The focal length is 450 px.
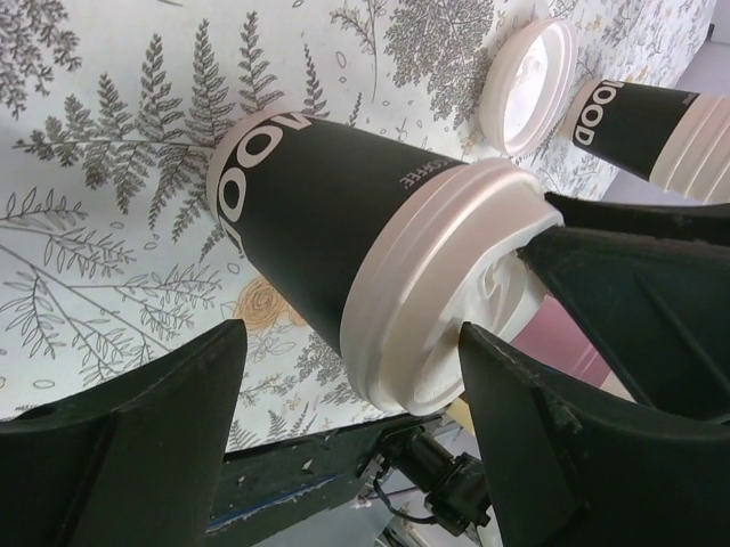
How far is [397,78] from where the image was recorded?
0.233 metres

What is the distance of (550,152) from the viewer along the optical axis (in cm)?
45.7

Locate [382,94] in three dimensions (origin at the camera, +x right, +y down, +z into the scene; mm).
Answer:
(14, -95, 232)

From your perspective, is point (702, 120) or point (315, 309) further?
point (702, 120)

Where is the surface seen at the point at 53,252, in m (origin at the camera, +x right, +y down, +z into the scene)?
(-0.104, -0.009, 0.152)

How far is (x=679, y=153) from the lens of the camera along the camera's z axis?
0.374 meters

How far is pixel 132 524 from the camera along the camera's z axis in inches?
2.99

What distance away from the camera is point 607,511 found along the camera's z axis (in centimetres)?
6.4

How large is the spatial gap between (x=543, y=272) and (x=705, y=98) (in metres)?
0.370

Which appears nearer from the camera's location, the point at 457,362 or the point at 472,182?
the point at 472,182

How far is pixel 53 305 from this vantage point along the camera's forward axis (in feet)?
0.531

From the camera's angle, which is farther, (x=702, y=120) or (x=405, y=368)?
(x=702, y=120)

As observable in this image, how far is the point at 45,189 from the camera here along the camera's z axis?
14.1 centimetres

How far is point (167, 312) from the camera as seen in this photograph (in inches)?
7.95

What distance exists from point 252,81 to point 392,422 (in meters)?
0.449

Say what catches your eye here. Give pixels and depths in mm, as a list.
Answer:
- dark brown cup (319, 205): 136 mm
- loose white lid (530, 86): 324 mm

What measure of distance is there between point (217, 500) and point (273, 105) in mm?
285
